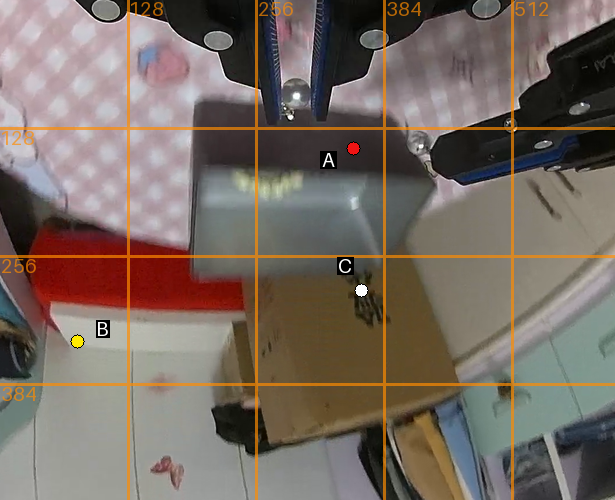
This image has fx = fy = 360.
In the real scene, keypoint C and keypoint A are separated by 782 mm, point to point.
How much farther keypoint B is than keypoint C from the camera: 219 mm.
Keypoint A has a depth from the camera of 203 mm.
